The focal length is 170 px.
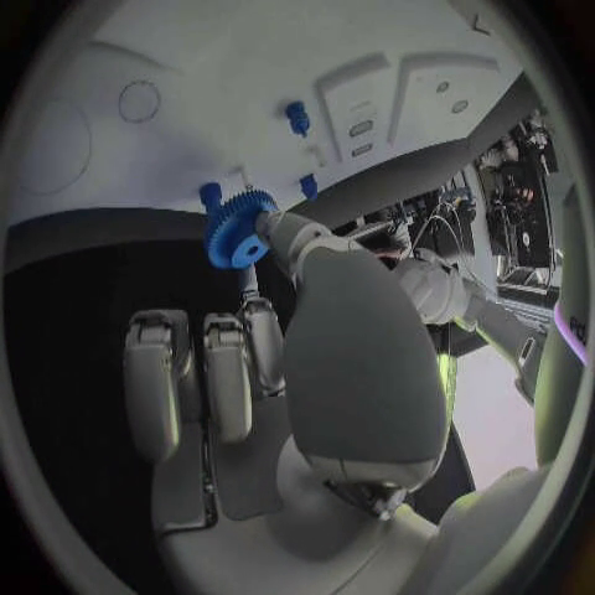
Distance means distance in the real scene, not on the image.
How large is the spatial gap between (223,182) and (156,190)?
0.067 m

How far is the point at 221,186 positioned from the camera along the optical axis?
0.154 m

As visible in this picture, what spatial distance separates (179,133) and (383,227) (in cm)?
162.7

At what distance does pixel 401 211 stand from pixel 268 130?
1.362m

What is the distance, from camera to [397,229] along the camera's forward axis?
1.211m

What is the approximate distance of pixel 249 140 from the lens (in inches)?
4.39

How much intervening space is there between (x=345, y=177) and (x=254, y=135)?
0.581ft

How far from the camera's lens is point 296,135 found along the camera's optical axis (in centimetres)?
12.4

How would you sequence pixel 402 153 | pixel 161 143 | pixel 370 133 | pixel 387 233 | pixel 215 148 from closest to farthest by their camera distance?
1. pixel 161 143
2. pixel 215 148
3. pixel 370 133
4. pixel 402 153
5. pixel 387 233

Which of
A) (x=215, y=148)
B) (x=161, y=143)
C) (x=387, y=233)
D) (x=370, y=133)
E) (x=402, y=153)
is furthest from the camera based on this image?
(x=387, y=233)

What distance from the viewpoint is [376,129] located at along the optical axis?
5.09 inches

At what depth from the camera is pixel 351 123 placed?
0.117 meters

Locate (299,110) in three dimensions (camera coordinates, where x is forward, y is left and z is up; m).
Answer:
(0.092, -0.005, 0.108)

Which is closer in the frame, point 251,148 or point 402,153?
point 251,148

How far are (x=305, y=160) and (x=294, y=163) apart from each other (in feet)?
0.045

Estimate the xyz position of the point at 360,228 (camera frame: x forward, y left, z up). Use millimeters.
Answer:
(1462, -646, 520)

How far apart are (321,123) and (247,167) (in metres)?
0.078

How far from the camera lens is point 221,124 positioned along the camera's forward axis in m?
0.086

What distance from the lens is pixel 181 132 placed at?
75 mm

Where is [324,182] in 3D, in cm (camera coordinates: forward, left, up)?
(23.5, -5.0, 14.2)

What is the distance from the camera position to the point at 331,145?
150 mm

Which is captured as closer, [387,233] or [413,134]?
[413,134]

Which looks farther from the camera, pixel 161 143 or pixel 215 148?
pixel 215 148
